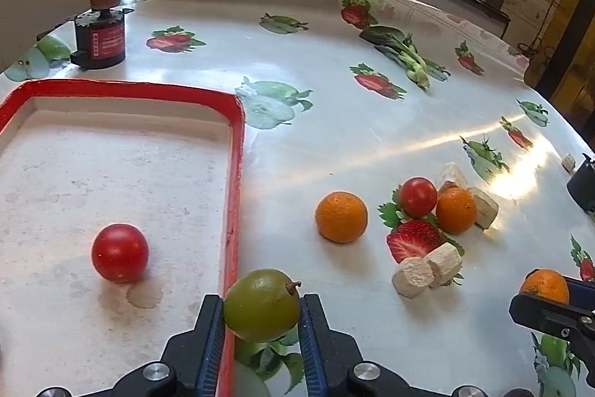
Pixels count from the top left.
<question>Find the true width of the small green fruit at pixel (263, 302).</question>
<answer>0.026 m</answer>
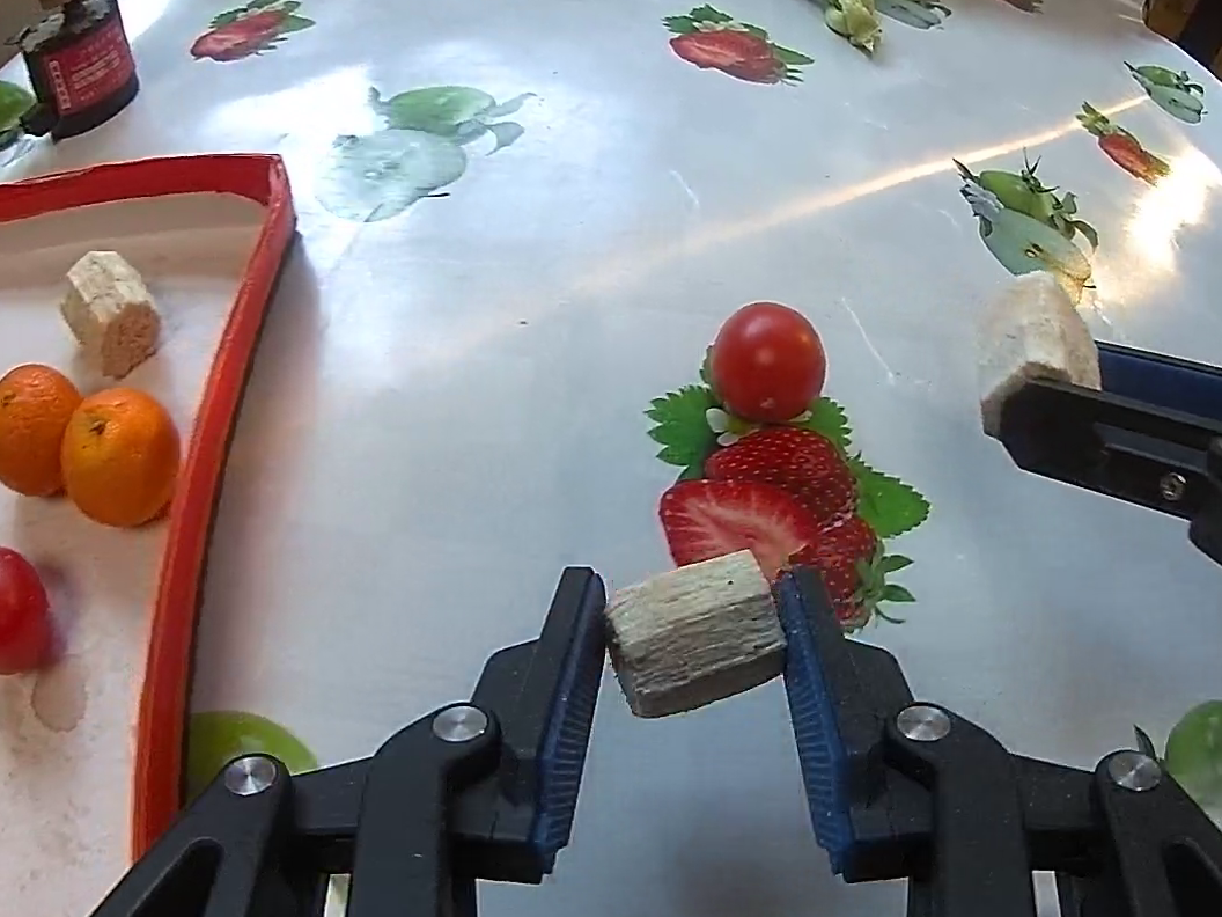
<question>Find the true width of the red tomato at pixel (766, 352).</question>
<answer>0.031 m</answer>
